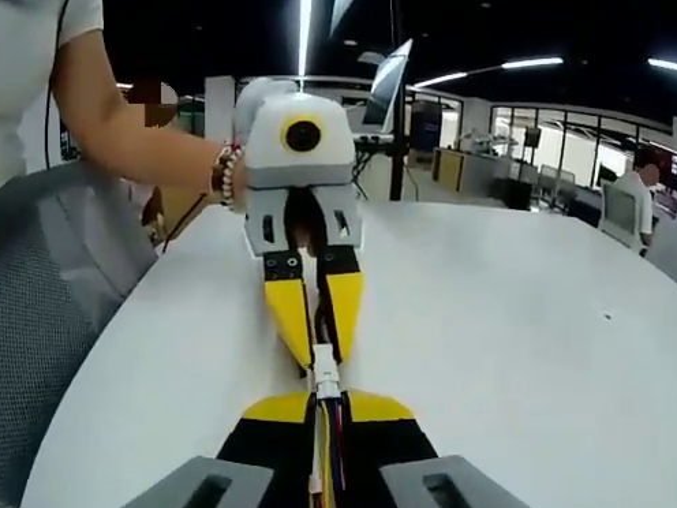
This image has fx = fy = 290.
whats closer to the camera pixel (381, 331) or pixel (498, 68)
1: pixel (381, 331) 2: pixel (498, 68)
1: pixel (381, 331)
How far away from the viewer does pixel (527, 245) sit?
1: 27.7 centimeters 2: 142.0 centimeters 3: 47.8 centimeters 4: 82.4 centimeters
3: 47.8 centimeters
For pixel (478, 224) and pixel (567, 273), whose distance to the camera is larger?
1: pixel (567, 273) 2: pixel (478, 224)
2: pixel (478, 224)
Estimate the camera's range to pixel (436, 413).
1: 16.5 centimeters 2: 33.6 centimeters 3: 48.0 centimeters 4: 23.6 centimeters
1: 16.5 centimeters
So how far away from us is pixel (104, 411) in this picture?
1: 8.7 centimeters 2: 13.0 centimeters 3: 19.5 centimeters
2: 13.0 centimeters
